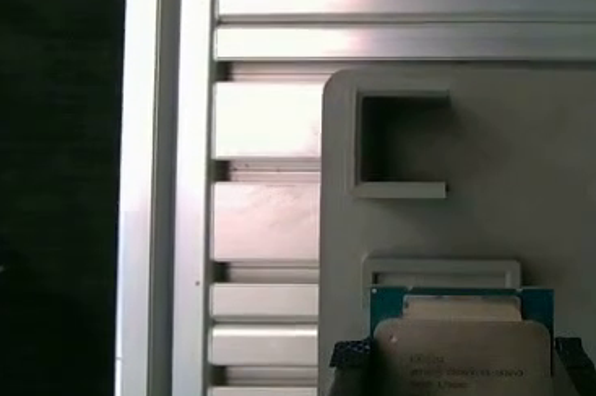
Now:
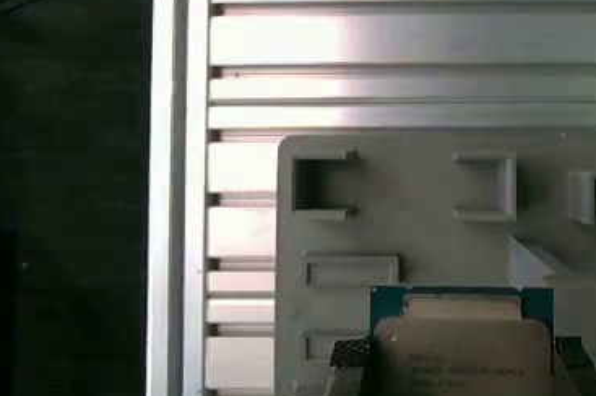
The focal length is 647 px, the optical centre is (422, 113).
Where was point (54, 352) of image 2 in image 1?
[32, 368]
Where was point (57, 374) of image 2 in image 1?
[36, 393]
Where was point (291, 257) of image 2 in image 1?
[345, 261]
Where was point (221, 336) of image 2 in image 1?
[232, 385]
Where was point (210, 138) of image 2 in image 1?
[216, 77]
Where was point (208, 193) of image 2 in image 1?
[212, 161]
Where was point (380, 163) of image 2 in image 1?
[487, 113]
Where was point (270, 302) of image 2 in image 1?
[310, 332]
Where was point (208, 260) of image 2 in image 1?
[212, 265]
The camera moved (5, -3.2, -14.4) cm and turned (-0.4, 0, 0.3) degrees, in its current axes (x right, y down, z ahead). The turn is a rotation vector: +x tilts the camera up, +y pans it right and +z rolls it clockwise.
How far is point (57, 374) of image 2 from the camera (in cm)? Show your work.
Match in image 1: (36, 393)
Lens distortion: too large to triangulate
Depth ≈ 120.4 cm
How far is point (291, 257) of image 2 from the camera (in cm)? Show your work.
Match in image 1: (345, 261)
Lens distortion: small
Without the rotation = (345, 261) rotated by (0.4, 0, -0.3) degrees = (346, 257)
Shift in x = 346 - 291 = 55 px
Pixels from centre = 346 - 422 = -76 px
Depth = (focal length × move right - pixels from centre × move ahead) / shift = (647 × 5 - (-76) × (-14.4)) / 55 = (3235 - 1094.4) / 55 = 2140.6 / 55 = 38.9 cm
